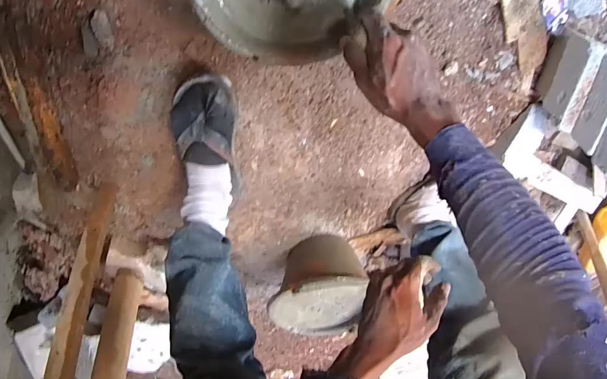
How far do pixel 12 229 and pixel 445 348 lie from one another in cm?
115.9

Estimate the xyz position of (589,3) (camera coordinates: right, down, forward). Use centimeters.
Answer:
(61.9, -35.5, 61.0)

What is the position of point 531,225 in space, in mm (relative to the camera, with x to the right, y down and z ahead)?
(210, 43, 326)

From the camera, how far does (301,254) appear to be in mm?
887

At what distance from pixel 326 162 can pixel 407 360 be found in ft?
3.131

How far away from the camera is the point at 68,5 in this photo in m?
0.524

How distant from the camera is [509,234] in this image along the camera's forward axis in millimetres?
335

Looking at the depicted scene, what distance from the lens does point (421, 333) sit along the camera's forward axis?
413 mm

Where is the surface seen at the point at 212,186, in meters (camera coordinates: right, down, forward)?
(-0.153, -0.003, 0.662)

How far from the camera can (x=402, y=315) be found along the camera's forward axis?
414mm

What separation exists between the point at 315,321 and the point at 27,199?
0.822 m

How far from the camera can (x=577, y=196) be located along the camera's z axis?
947 millimetres

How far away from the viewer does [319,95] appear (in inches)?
28.06

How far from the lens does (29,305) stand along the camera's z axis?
1049mm

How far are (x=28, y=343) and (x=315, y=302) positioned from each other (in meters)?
0.843

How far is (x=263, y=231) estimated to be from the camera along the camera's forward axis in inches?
34.99
